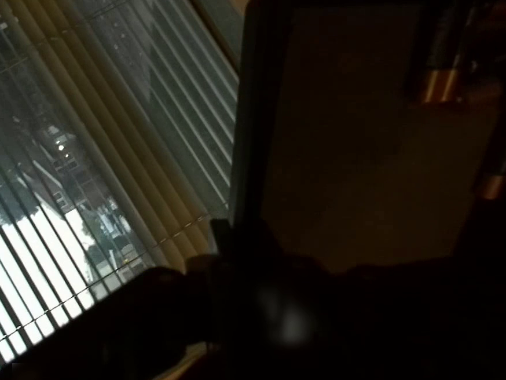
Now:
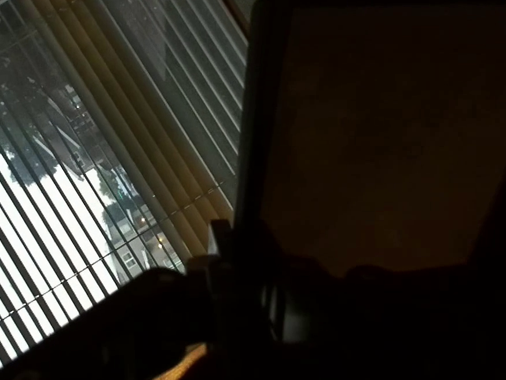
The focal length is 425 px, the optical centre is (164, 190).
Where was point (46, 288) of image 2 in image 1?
[29, 319]
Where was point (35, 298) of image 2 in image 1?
[16, 329]
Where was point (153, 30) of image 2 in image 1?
[143, 60]
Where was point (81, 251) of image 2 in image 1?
[67, 279]
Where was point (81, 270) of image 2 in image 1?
[67, 299]
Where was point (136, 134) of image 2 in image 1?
[126, 160]
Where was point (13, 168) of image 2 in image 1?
out of view
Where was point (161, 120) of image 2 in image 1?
[150, 146]
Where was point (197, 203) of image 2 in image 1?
[186, 230]
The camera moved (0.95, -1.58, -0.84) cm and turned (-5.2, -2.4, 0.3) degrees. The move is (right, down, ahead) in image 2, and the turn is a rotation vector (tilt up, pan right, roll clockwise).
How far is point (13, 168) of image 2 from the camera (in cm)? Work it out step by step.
Match in image 1: out of view, so can't triangulate
Depth by eye ~ 57.1 cm
